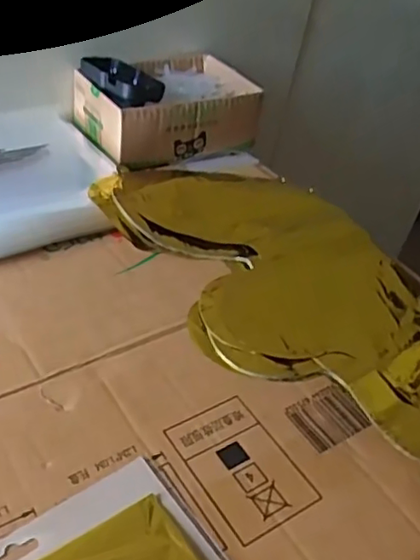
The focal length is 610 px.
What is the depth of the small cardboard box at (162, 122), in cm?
70.8
